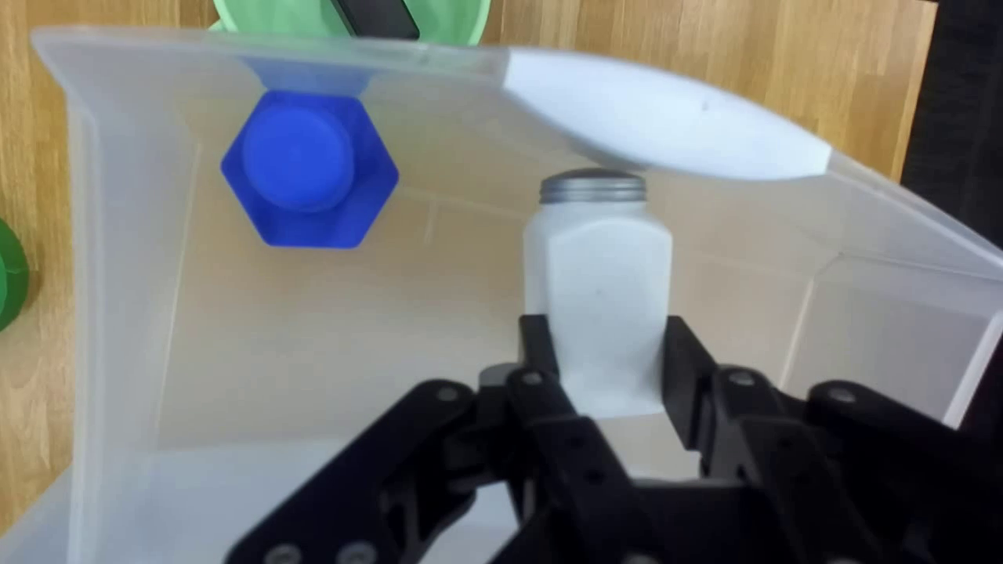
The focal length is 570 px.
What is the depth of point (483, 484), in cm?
12.1
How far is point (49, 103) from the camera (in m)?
0.348
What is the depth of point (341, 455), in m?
0.100
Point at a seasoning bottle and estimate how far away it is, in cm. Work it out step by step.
Position in the image: (606, 291)
Edges: (524, 293), (669, 293)
Size in pixels = 669 − 524 = 145 px
Actual size ≈ 4.0 cm
Depth = focal length × actual size / size in pixels = 570 × 4.0 / 145 = 15.7 cm
